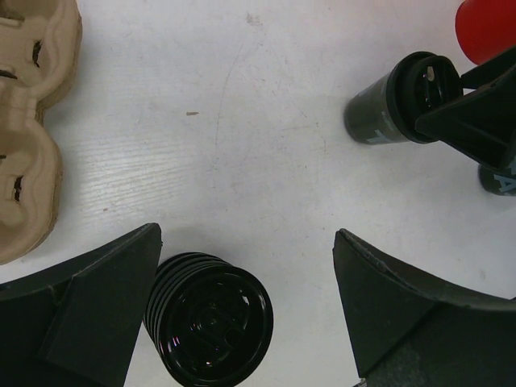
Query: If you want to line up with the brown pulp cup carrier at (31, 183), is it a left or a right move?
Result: Left
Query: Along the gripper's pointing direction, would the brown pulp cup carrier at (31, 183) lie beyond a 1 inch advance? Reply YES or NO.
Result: YES
